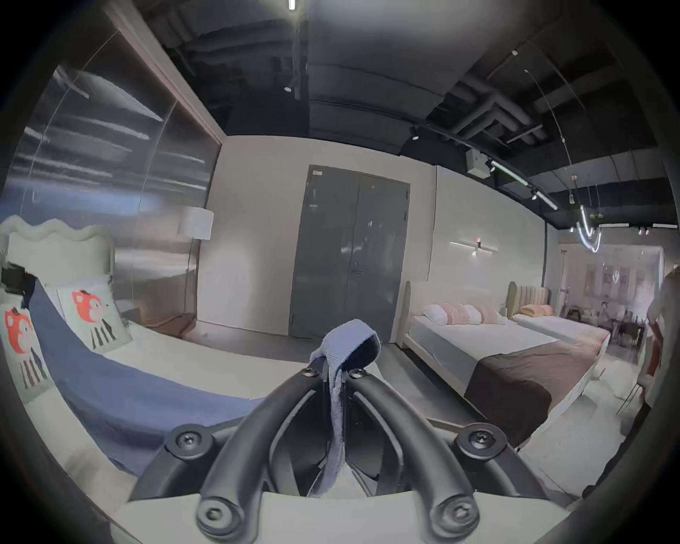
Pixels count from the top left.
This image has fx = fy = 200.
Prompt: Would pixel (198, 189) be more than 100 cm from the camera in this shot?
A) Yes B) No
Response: A

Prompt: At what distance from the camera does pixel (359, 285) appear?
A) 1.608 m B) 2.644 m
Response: B

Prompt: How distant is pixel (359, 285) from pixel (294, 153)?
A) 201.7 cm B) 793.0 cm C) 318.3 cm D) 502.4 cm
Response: A

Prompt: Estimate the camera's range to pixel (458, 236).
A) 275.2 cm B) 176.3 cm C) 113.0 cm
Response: A

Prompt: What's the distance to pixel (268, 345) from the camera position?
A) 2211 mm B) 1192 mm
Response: A

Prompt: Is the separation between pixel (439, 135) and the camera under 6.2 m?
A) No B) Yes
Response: B

